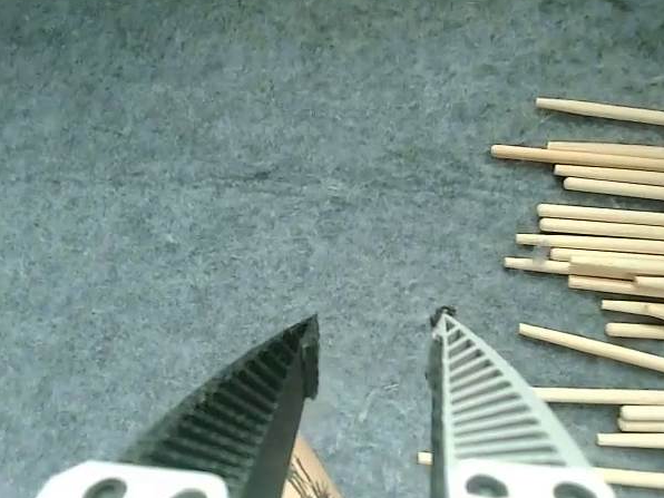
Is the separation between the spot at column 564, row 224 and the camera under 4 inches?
No
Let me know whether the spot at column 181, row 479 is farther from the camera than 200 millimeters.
No
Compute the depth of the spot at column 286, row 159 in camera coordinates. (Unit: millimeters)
250 millimeters
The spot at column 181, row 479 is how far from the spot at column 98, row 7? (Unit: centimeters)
29.1 centimeters
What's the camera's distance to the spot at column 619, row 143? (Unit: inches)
8.6 inches
